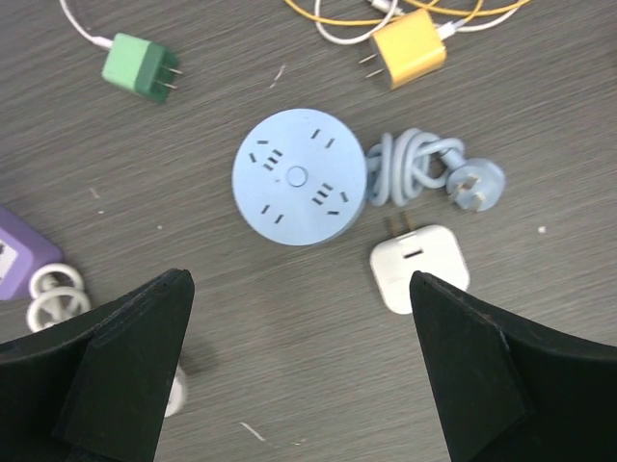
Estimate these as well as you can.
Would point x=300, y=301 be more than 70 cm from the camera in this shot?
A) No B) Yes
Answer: A
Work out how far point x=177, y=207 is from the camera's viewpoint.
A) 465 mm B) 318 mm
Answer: B
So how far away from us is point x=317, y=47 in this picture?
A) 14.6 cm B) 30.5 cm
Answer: B
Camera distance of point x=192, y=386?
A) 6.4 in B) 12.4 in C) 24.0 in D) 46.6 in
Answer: B
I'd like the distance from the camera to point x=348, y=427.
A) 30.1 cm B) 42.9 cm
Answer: A
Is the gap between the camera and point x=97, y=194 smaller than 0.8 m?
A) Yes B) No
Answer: A
